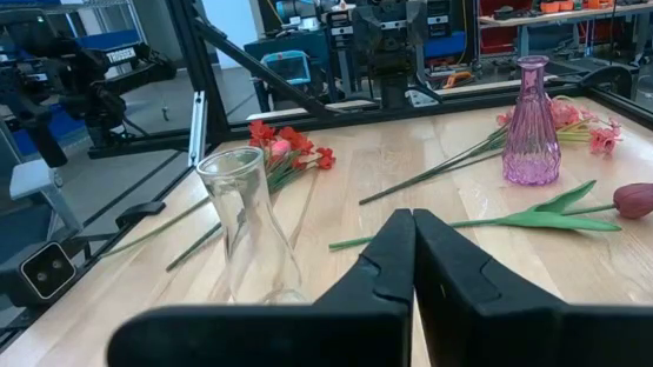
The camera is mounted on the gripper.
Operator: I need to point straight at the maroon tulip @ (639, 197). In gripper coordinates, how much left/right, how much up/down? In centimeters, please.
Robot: It's 23.5 centimeters to the right and 10.2 centimeters down.
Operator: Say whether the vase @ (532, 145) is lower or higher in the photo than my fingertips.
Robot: The vase @ (532, 145) is higher in the photo.
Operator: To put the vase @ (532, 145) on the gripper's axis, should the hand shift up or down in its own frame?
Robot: In the gripper frame, pointing straight at the vase @ (532, 145) requires the gripper to move down.
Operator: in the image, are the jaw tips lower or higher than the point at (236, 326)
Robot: The jaw tips are higher in the image.
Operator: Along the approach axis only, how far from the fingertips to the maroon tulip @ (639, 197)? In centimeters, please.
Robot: That'd be 22.2 centimeters.
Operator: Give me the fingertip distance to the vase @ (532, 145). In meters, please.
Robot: 0.368 meters, roughly.
